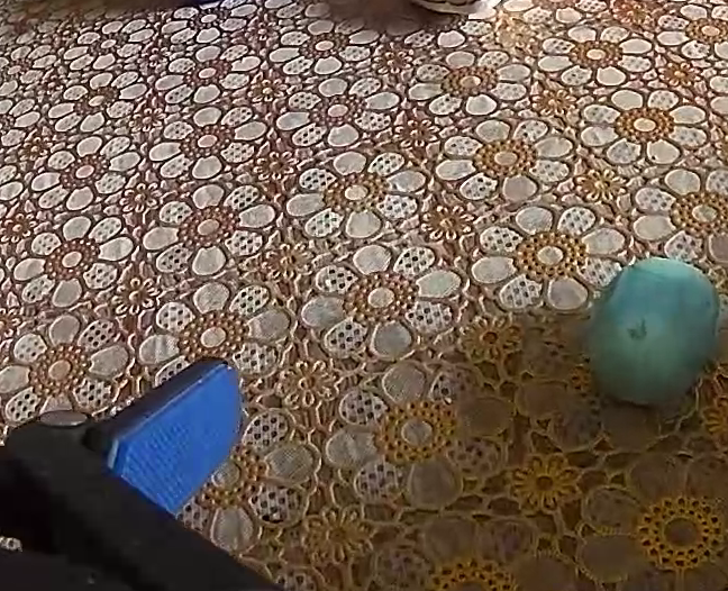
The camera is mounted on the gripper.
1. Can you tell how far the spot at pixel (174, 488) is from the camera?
11.9 cm
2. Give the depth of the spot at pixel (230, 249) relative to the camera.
25.7 cm
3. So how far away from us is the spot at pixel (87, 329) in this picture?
24.6 cm
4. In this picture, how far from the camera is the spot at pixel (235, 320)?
23.8 cm
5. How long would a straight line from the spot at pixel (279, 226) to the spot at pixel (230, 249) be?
1.7 cm
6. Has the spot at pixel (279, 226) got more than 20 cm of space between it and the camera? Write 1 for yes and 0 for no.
1
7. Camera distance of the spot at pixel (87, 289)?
25.6 cm
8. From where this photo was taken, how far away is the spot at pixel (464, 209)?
25.1 cm
